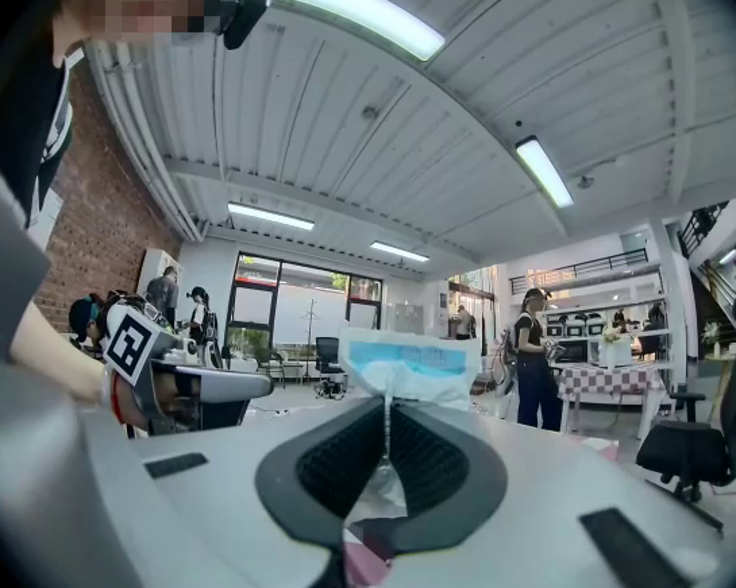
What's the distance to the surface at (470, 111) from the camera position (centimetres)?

118.1

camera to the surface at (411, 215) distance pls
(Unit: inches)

119.7

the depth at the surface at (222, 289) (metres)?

3.784

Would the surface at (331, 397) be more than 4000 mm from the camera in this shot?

no

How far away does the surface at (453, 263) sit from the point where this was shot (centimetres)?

456.0

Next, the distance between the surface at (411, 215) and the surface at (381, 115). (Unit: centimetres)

170.7

